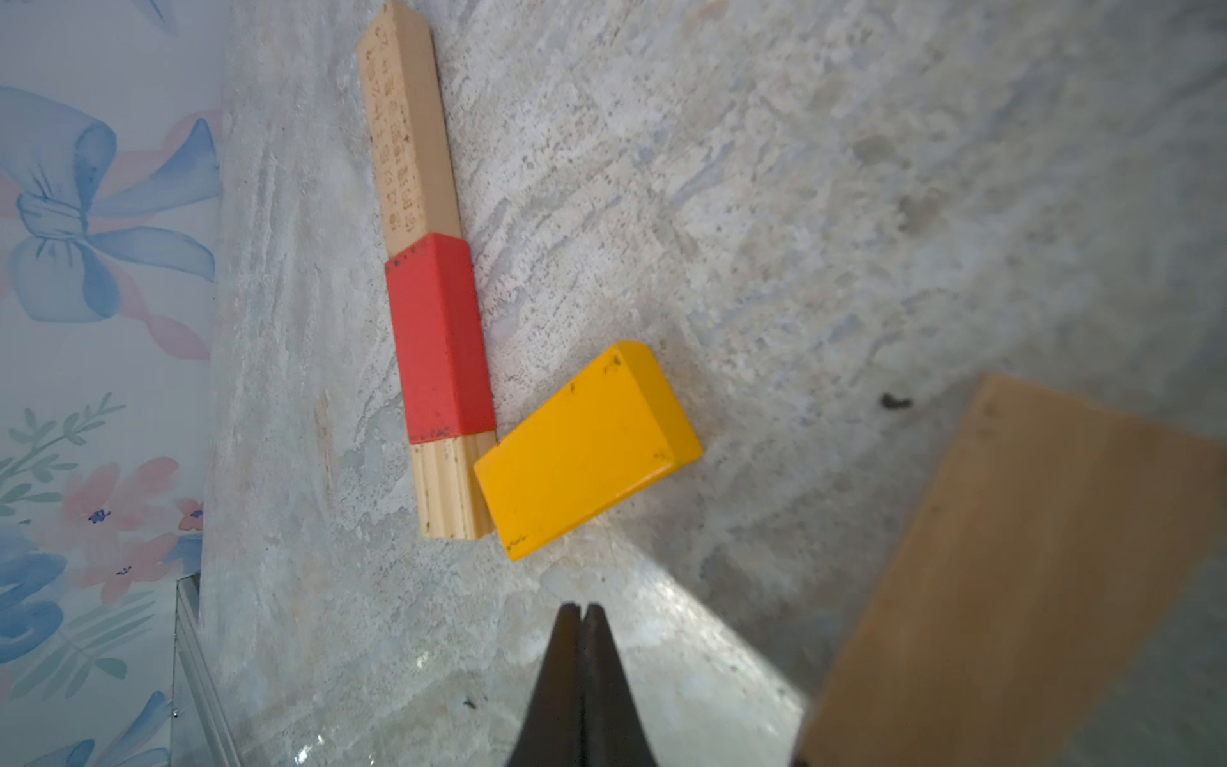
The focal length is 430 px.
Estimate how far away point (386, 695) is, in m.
0.194
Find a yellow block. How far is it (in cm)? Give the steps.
Pixel: (583, 452)
Edge pixels: (549, 400), (610, 508)
Size in the image = √((610 − 549)² + (508 − 400)²) = 124 px
Physical size ≈ 2.8 cm
Depth = focal length × physical size ÷ size in the image = 430 × 2.8 ÷ 124 = 9.7 cm
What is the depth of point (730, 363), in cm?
9.5
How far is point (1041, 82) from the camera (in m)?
0.065
